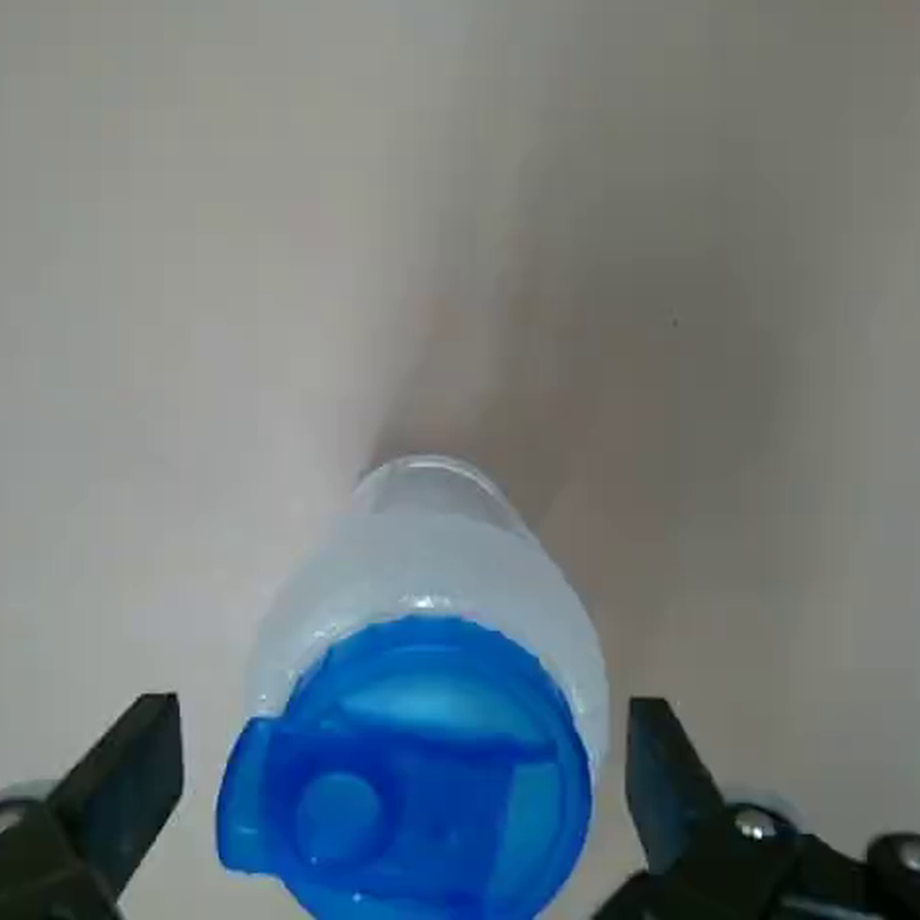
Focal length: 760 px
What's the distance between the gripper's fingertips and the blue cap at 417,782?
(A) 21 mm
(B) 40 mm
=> (A) 21 mm
